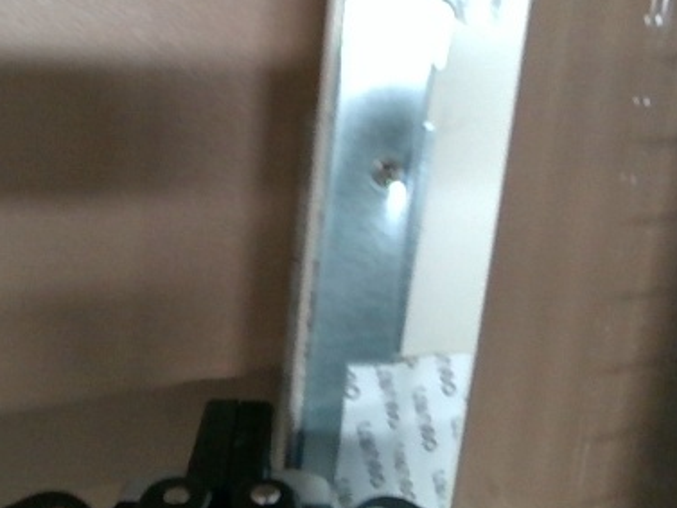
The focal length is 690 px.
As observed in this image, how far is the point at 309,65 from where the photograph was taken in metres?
0.158

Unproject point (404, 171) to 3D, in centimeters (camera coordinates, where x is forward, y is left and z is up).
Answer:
(13.0, -1.2, 1.6)

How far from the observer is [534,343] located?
21.1 cm

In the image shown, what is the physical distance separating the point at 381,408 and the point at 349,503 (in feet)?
0.071

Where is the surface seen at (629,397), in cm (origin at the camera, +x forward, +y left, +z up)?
(23.5, -9.4, -4.6)

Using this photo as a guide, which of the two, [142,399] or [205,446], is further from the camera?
[142,399]

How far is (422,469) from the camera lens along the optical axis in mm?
153

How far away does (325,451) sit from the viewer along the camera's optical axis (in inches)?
5.60

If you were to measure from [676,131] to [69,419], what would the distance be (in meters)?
0.186

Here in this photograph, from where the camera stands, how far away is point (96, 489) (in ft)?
0.549

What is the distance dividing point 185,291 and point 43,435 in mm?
46

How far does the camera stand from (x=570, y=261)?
208mm

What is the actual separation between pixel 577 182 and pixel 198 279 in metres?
0.111

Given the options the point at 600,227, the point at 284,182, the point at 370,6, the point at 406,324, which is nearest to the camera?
the point at 370,6

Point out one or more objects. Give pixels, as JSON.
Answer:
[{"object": "window", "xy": [643, 280]}]

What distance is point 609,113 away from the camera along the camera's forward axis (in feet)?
0.650

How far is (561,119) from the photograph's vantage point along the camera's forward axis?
19.2 centimetres

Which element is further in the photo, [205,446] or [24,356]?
[24,356]
